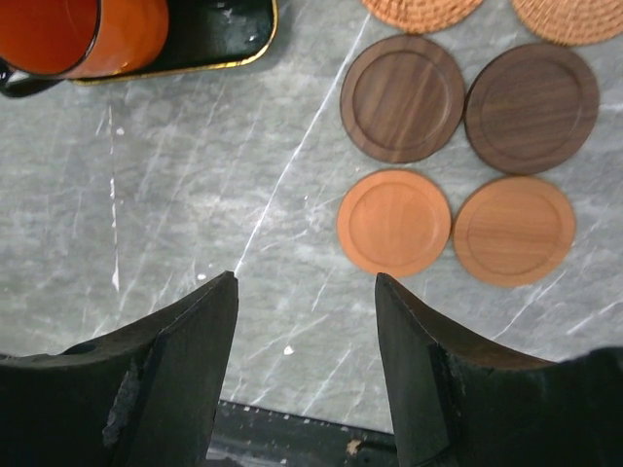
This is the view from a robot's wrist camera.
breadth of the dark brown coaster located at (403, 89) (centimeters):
9
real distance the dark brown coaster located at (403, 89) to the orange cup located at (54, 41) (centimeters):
24
